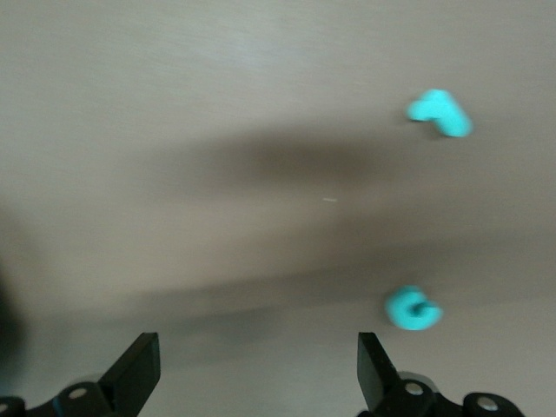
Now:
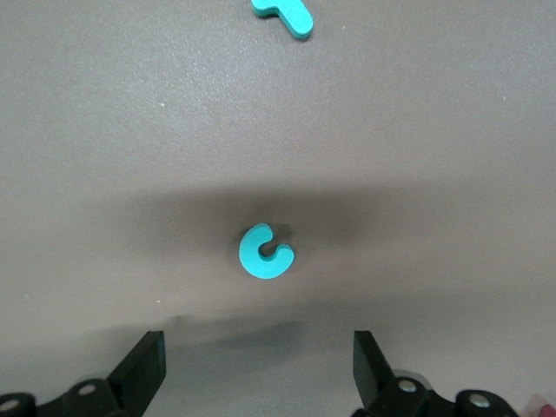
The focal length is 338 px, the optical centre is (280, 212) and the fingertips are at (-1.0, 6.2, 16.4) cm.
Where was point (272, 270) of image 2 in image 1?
[417, 324]
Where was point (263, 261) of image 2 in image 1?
[409, 316]
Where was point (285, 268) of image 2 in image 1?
[431, 323]
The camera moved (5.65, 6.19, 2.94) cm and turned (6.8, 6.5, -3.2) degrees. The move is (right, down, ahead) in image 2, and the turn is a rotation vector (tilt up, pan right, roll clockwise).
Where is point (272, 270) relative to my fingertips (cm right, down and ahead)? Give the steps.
Same point in image 1: (417, 324)
Lens distortion: small
Corrected for the turn = (417, 324) rotated by (-6.8, -6.5, 3.2) degrees = (372, 372)
Parallax in y = 372 - 270 = 102 px
Pixels from centre = 372 - 212 = 160 px
Depth = (focal length * move down - pixels from centre * move ahead) / parallax = (338 * 6.19 - 160 * 2.94) / 102 = (2092.22 - 470.4) / 102 = 1621.82 / 102 = 15.9 cm
Right of the camera = (x - centre x) * depth / focal length = (272 - 280) * 15.9 / 338 = -0.4 cm
Down from the camera = (y - centre y) * depth / focal length = (270 - 212) * 15.9 / 338 = 2.7 cm
From the fingertips = (right, down, depth) - fingertips = (-0.4, 2.7, 15.9) - (-1.0, 6.2, 16.4) = (0.6, -3.5, -0.5) cm
Between the fingers? no
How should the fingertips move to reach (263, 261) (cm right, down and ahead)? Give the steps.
Same point in image 1: (409, 316)
Lens distortion: small
Corrected for the turn = (409, 316) rotated by (-6.8, -6.5, 3.2) degrees = (364, 363)
Parallax in y = 363 - 261 = 102 px
Pixels from centre = 363 - 212 = 151 px
Depth = (focal length * move down - pixels from centre * move ahead) / parallax = (338 * 6.19 - 151 * 2.94) / 102 = (2092.22 - 443.94) / 102 = 1648.28 / 102 = 16.2 cm
Right of the camera = (x - centre x) * depth / focal length = (263 - 280) * 16.2 / 338 = -0.8 cm
Down from the camera = (y - centre y) * depth / focal length = (261 - 212) * 16.2 / 338 = 2.3 cm
From the fingertips = (right, down, depth) - fingertips = (-0.8, 2.3, 16.2) - (-1.0, 6.2, 16.4) = (0.2, -3.9, -0.2) cm
Between the fingers? no
